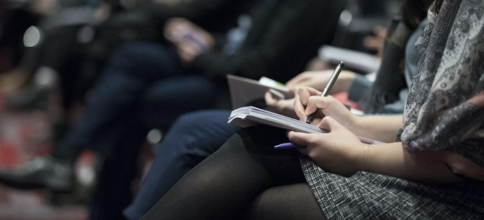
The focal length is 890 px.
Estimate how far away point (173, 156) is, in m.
1.727
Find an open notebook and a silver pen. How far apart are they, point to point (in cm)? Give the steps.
Open notebook: pixel (276, 121), depth ≈ 146.3 cm
Silver pen: pixel (327, 88), depth ≈ 162.5 cm
Offset across the image ≈ 11.7 cm
Depth offset = 162.5 - 146.3 = 16.2 cm
Straight-line distance = sqrt(offset across the image^2 + depth offset^2) = sqrt(11.7^2 + 16.2^2) = 20.0 cm
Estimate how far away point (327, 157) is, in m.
1.433
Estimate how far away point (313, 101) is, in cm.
156.8
